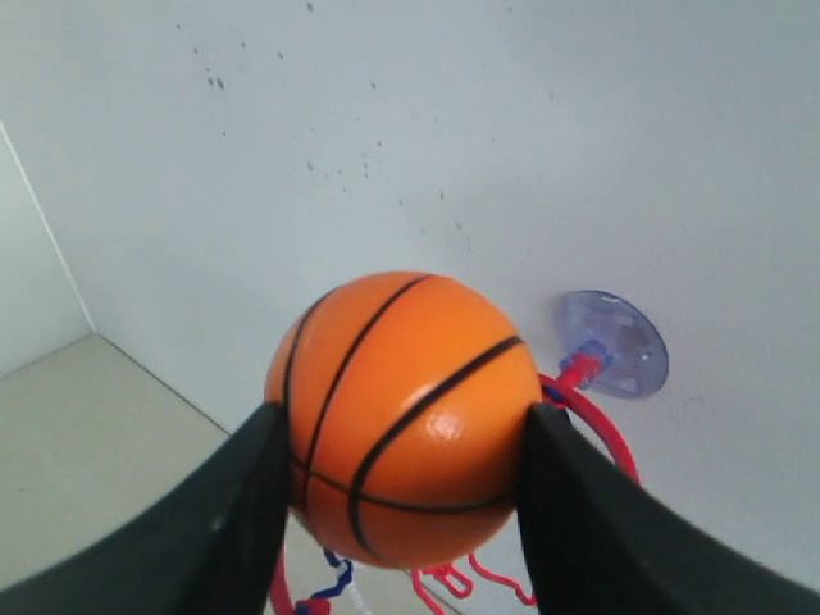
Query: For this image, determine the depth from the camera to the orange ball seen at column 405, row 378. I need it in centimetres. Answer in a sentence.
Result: The orange ball seen at column 405, row 378 appears at a camera distance of 10.3 centimetres.
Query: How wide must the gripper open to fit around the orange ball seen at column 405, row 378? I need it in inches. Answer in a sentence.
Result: The width across the orange ball seen at column 405, row 378 works out to 1.9 inches.
